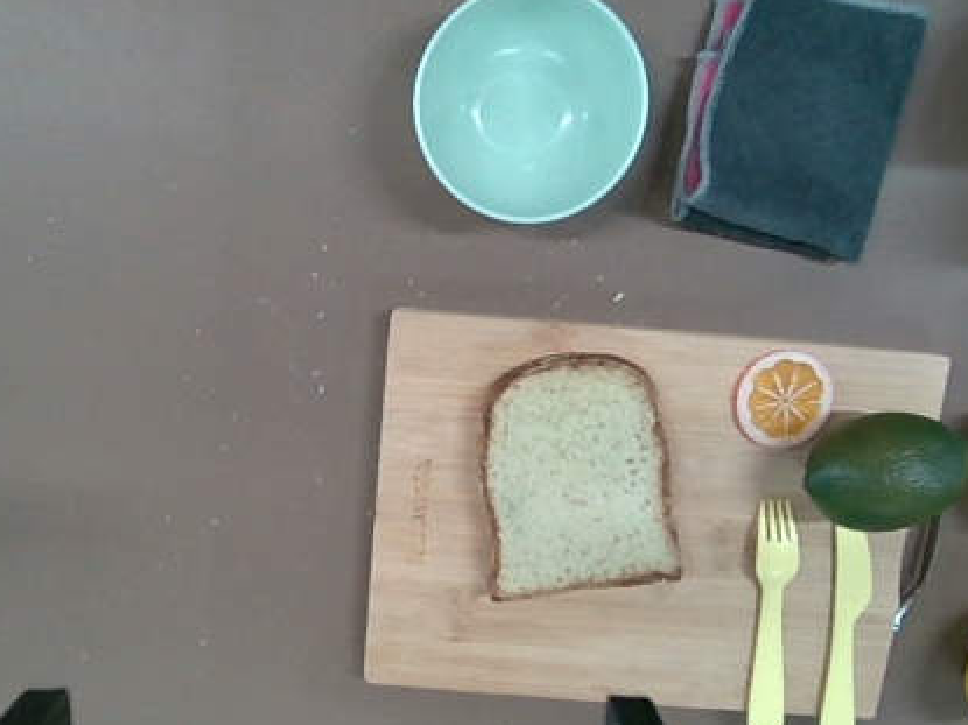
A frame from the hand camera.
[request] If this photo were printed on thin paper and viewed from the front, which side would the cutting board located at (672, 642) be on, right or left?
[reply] right
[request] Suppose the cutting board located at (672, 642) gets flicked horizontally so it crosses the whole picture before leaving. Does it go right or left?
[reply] left
